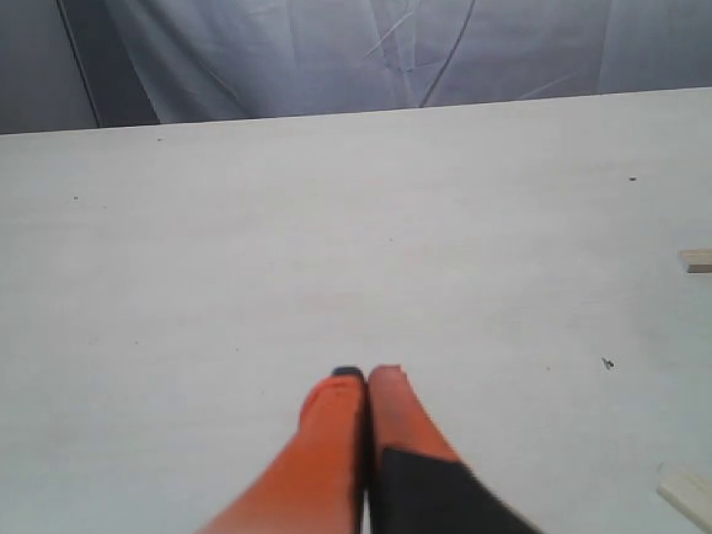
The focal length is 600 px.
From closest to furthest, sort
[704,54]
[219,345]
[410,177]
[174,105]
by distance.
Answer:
[219,345], [410,177], [704,54], [174,105]

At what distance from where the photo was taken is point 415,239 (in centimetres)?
45.8

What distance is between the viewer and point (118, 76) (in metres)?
0.880

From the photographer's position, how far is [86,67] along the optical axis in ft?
2.803

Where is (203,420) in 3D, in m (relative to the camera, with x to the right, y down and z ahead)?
(-0.082, 0.083, 0.332)

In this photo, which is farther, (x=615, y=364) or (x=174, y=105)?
(x=174, y=105)

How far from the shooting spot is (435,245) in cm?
44.9

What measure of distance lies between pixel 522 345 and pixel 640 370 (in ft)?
0.212

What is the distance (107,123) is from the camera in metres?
0.909

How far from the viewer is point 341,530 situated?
0.066m

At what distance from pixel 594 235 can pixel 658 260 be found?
0.046m

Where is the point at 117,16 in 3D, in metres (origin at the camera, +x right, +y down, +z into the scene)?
(-0.324, -0.340, 0.823)

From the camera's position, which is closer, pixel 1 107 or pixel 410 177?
pixel 410 177

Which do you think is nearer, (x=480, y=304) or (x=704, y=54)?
(x=480, y=304)

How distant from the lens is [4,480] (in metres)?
0.310

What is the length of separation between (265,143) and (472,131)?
0.209 meters

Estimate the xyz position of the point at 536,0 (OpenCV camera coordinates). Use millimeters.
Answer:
(216, -318, 718)

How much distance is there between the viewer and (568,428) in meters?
0.315

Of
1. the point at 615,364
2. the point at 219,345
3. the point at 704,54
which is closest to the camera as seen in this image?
the point at 615,364

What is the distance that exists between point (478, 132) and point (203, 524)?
44.9 centimetres

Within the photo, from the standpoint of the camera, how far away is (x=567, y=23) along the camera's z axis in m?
0.735

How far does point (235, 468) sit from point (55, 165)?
1.350 ft

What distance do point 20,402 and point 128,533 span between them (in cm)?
11.7
